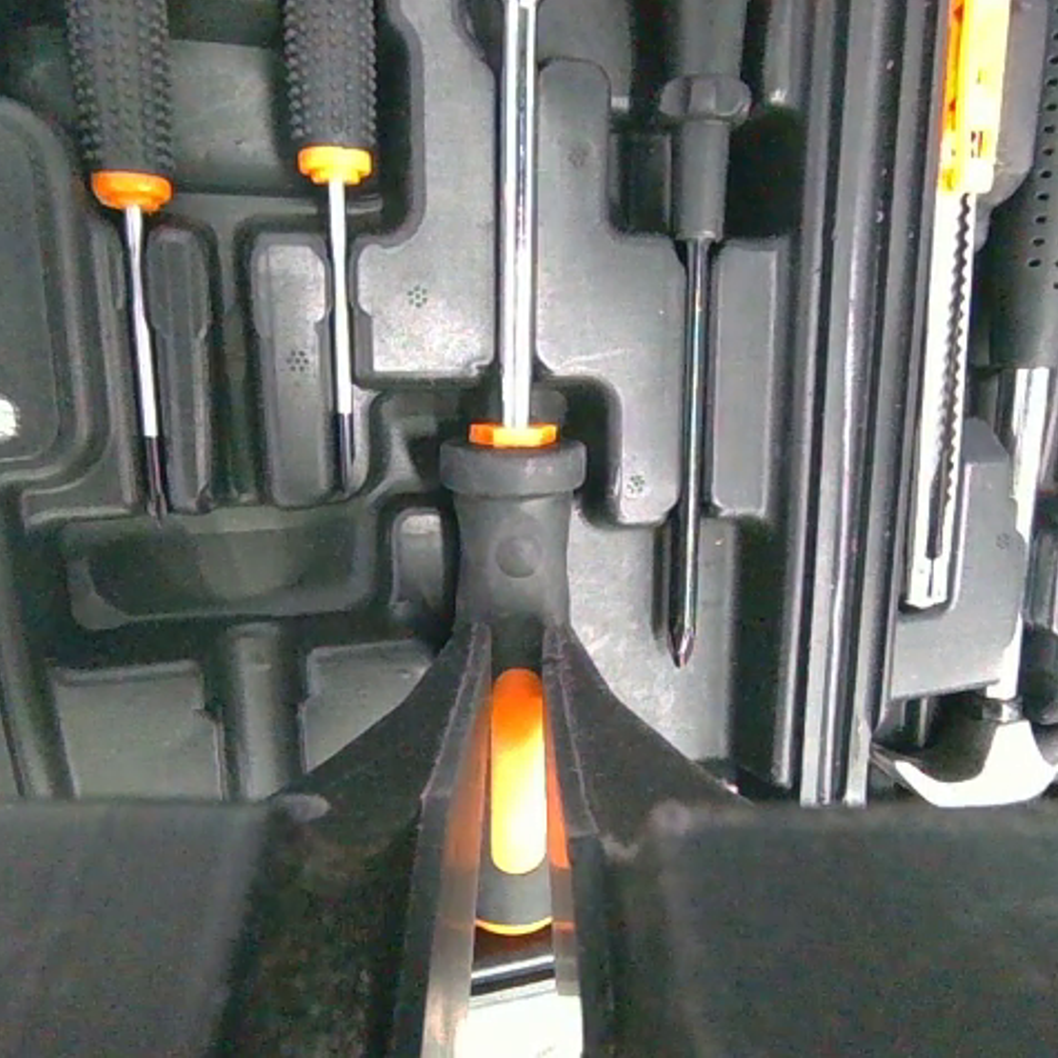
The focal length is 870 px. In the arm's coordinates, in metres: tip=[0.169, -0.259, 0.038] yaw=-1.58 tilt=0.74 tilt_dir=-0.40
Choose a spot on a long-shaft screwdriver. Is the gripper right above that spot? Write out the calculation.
Long-shaft screwdriver: pixel (116, 25)
Where the gripper would land: (512, 644)
Offset right in the image ≈ -0.055 m
Offset up in the image ≈ 0.091 m
Image right, in the arm's axes = (cos(yaw), sin(yaw)) = (cos(-1.58), sin(-1.58)) = (-0.009, -1.000)
Image up, in the arm's axes = (-sin(yaw), cos(yaw)) = (1.000, -0.009)
Move = offset right × image right + offset up × image up = -0.055 × (-0.009, -1.000) + 0.091 × (1.000, -0.009) = (0.091, 0.054) m
Goal = tip + move = (0.169, -0.259) + (0.091, 0.054) = (0.260, -0.205) m
Distance to move = √(0.091² + 0.054²) = 0.106 m
Lined up (within 0.02 m)? 0.106 ≥ 0.02, so no
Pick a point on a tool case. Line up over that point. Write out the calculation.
Tool case: pixel (201, 652)
Where the gripper would land: (512, 644)
Offset right in the image ≈ -0.051 m
Offset up in the image ≈ -0.001 m
Image right, in the arm's axes = (cos(yaw), sin(yaw)) = (cos(-1.58), sin(-1.58)) = (-0.009, -1.000)
Image up, in the arm's axes = (-sin(yaw), cos(yaw)) = (1.000, -0.009)
Move = offset right × image right + offset up × image up = -0.051 × (-0.009, -1.000) + (-0.001) × (1.000, -0.009) = (-0.001, 0.051) m
Goal = tip + move = (0.169, -0.259) + (-0.001, 0.051) = (0.168, -0.208) m
Distance to move = √((-0.001)² + 0.051²) = 0.051 m
Already lined up (within 0.02 m)? 0.051 ≥ 0.02, so no
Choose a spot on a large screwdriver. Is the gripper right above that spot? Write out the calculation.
Large screwdriver: pixel (703, 101)
Where the gripper would land: (512, 644)
Offset right in the image ≈ 0.030 m
Offset up in the image ≈ 0.088 m
Image right, in the arm's axes = (cos(yaw), sin(yaw)) = (cos(-1.58), sin(-1.58)) = (-0.009, -1.000)
Image up, in the arm's axes = (-sin(yaw), cos(yaw)) = (1.000, -0.009)
Move = offset right × image right + offset up × image up = 0.030 × (-0.009, -1.000) + 0.088 × (1.000, -0.009) = (0.088, -0.031) m
Goal = tip + move = (0.169, -0.259) + (0.088, -0.031) = (0.257, -0.290) m
Distance to move = √(0.088² + (-0.031)²) = 0.093 m
Lined up (within 0.02 m)? 0.093 ≥ 0.02, so no
